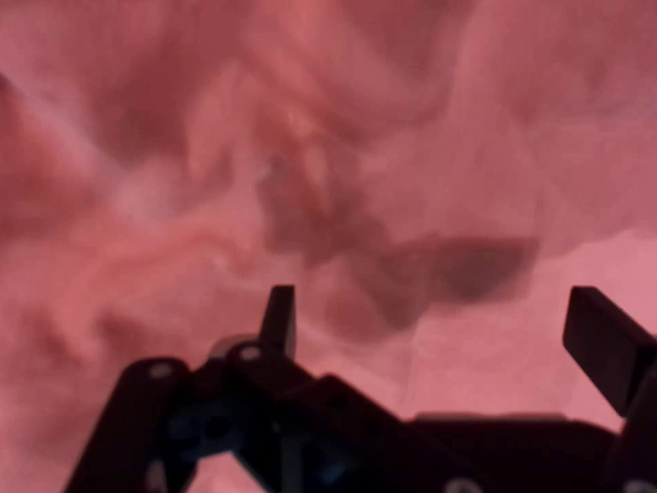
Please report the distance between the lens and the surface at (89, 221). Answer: 17.8 centimetres
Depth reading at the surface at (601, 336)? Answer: 13.7 centimetres
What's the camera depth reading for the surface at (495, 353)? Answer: 22.4 centimetres
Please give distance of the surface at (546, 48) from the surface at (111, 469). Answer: 17.0 centimetres
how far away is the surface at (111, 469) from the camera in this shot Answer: 8.2 centimetres
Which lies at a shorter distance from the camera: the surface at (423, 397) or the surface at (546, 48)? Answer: The surface at (546, 48)
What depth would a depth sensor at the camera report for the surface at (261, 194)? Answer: 18.1 centimetres
